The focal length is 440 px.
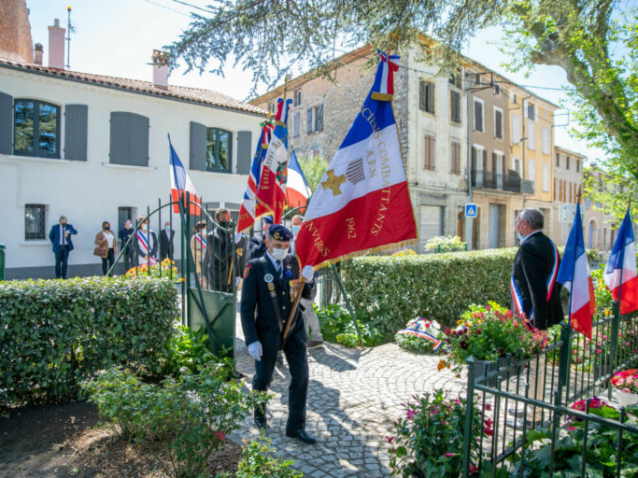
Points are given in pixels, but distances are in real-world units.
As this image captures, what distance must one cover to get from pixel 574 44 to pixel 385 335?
7192 mm

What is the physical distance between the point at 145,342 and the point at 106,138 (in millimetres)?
13099

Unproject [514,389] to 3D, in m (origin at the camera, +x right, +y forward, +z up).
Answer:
(2.20, 4.88, -1.70)

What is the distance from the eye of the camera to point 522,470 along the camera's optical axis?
255 cm

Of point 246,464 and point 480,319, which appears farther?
point 480,319

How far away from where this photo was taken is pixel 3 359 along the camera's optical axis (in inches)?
156

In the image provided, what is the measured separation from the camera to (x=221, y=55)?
5789 millimetres

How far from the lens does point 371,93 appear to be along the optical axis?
12.8ft

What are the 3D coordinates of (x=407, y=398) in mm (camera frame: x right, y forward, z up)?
(990, 4841, -1775)

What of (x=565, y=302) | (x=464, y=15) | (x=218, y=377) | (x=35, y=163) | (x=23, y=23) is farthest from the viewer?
(x=23, y=23)

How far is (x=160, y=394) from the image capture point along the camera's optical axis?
3.19 m

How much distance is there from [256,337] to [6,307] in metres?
2.31

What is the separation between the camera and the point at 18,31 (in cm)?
1701

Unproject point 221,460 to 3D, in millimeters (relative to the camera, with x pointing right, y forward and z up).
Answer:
(-756, 3396, -1726)

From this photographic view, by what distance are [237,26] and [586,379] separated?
21.3 ft

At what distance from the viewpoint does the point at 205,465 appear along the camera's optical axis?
3.05 meters

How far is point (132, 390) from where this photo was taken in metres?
3.42

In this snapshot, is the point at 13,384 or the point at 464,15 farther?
the point at 464,15

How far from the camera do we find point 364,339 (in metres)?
7.11

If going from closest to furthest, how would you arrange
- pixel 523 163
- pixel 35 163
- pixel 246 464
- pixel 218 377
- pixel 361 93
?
pixel 246 464, pixel 218 377, pixel 35 163, pixel 361 93, pixel 523 163

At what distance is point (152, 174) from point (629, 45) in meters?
15.0

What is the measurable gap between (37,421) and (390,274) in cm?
535

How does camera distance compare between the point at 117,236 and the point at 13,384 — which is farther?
the point at 117,236
